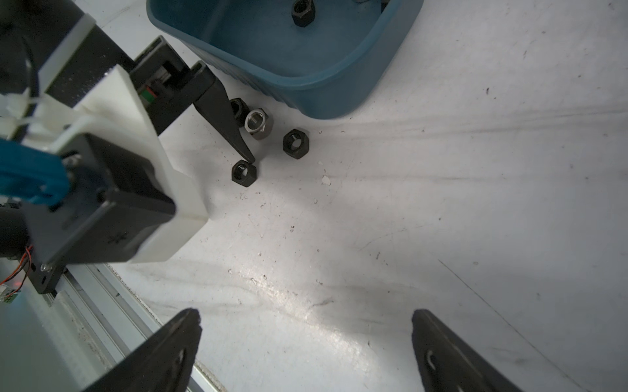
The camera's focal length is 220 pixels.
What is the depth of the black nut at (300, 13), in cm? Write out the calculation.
Actual size ≈ 2.4 cm
Edge pixels: (291, 13), (315, 13)
Apparent size = 315 - 291 = 24 px
Depth = focal length × actual size / apparent size = 220 × 2.4 / 24 = 22.0 cm
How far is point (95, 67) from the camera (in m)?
0.113
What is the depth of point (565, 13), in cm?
15.1
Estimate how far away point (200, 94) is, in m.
0.131
